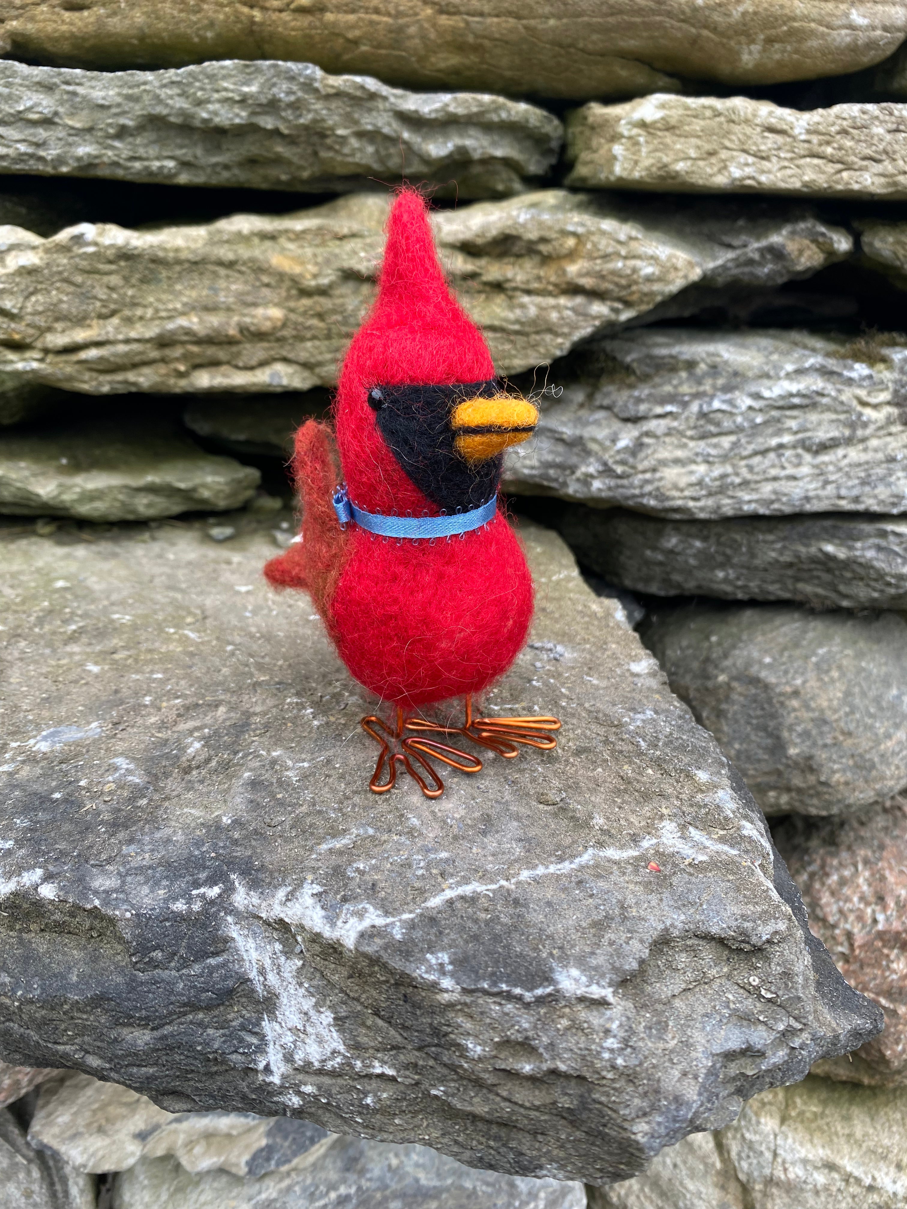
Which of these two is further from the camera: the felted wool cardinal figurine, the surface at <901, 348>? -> surface at <901, 348>
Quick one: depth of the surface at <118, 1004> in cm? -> 20.5
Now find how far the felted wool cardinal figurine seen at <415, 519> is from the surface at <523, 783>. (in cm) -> 6.4
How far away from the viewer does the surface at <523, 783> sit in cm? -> 23.6
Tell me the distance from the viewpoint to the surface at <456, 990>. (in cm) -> 19.4
